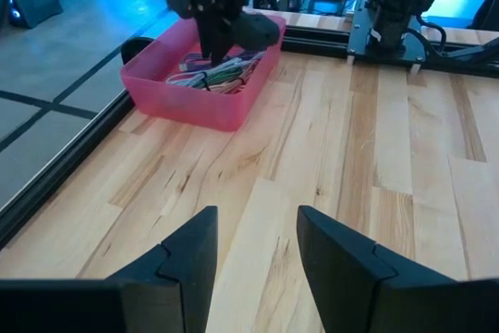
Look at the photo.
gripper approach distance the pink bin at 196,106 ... 314 millimeters
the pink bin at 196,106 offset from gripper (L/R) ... 60 millimeters to the left
